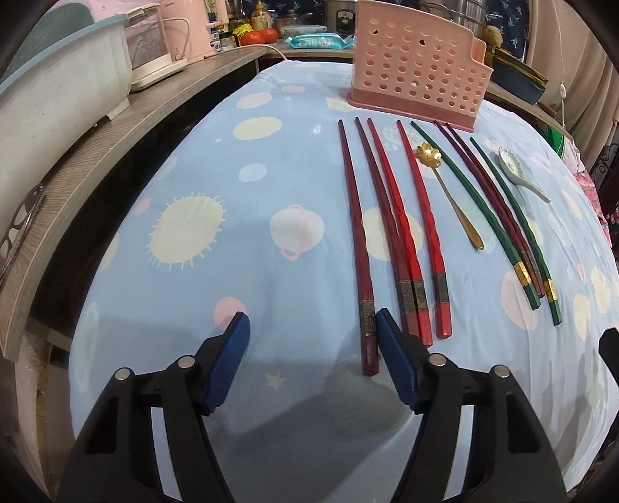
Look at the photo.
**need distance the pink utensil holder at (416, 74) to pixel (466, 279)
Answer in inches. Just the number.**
9.6

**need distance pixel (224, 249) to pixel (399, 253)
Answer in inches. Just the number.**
4.4

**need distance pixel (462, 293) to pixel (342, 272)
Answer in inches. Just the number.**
3.2

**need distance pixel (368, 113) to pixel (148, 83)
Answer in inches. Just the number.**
17.9

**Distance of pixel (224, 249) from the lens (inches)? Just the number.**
5.8

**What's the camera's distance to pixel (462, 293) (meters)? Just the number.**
0.128

